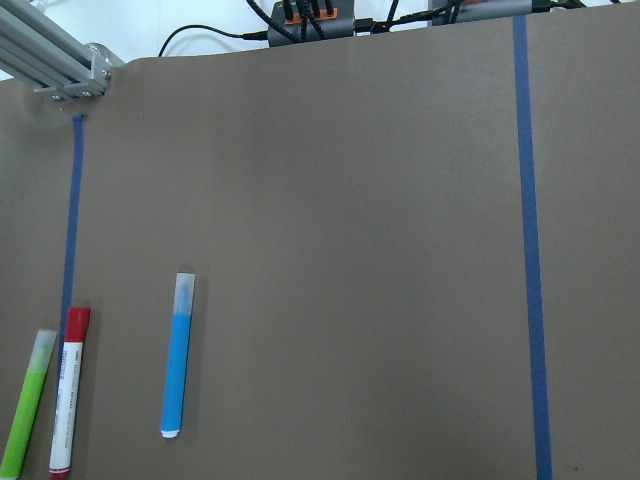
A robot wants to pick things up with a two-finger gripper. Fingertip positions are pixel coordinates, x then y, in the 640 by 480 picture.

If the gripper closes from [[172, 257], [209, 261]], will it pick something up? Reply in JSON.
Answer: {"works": false, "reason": "misses"}

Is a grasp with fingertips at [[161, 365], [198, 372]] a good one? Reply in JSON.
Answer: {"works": true}

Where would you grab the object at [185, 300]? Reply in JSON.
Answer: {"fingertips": [[162, 350], [200, 354]]}

